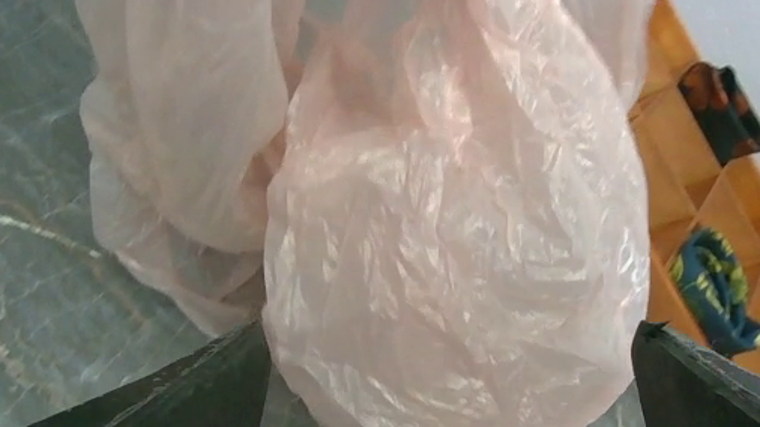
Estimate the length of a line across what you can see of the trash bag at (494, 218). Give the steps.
True size ≈ 9.2 cm
Edges: (269, 213), (645, 222)
Size in pixels = √((645 - 269)² + (222 - 213)²) = 376 px
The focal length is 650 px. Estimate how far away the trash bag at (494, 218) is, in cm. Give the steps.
Distance from the camera = focal length · true size / size in pixels = 650 · 9.2 / 376 = 15.9 cm
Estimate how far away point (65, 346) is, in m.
0.209
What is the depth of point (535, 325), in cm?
14.9
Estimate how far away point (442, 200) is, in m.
0.145
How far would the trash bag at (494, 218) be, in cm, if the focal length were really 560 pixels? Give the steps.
Distance from the camera = focal length · true size / size in pixels = 560 · 9.2 / 376 = 13.7 cm
